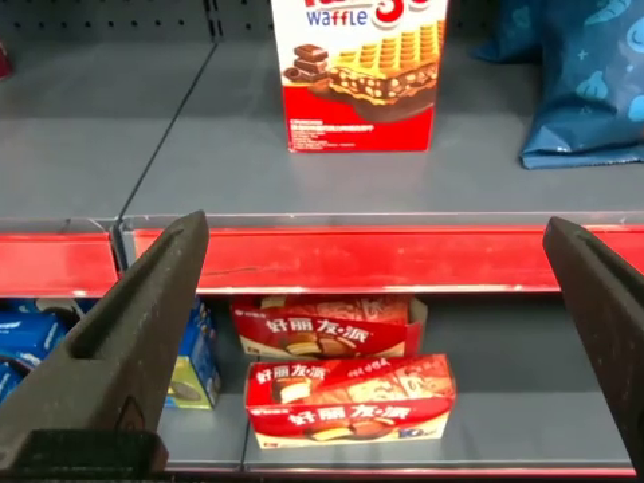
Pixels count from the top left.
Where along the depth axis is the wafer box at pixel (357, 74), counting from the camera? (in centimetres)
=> 28.5
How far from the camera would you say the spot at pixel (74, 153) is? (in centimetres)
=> 32.9
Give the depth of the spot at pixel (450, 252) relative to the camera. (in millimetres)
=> 254
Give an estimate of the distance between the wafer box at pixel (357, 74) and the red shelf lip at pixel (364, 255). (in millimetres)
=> 121
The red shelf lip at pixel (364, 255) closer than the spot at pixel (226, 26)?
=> Yes
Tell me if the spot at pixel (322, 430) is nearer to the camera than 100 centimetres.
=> Yes
